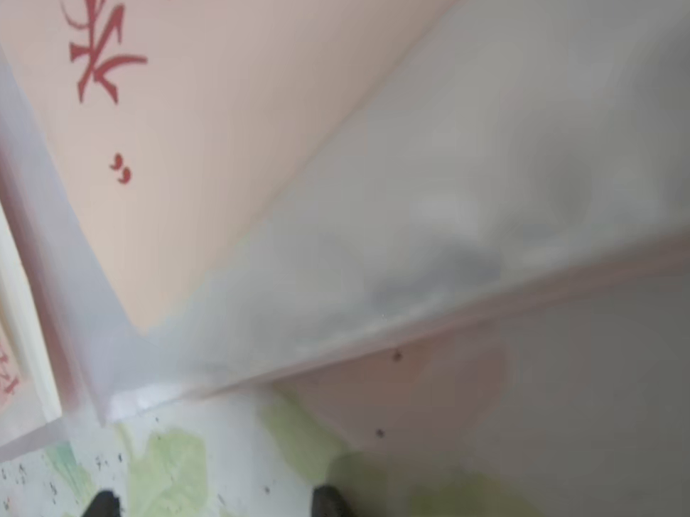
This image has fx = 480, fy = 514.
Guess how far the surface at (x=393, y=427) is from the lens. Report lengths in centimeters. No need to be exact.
That's 9 centimeters.
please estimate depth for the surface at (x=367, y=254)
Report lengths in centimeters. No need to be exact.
8 centimeters.
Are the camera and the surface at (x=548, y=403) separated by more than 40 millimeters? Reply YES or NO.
YES
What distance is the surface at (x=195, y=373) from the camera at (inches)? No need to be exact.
Its depth is about 4 inches.
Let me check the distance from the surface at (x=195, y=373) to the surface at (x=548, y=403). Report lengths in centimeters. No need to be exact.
That's roughly 7 centimeters.
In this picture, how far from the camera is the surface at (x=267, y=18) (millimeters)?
About 78 millimeters from the camera.
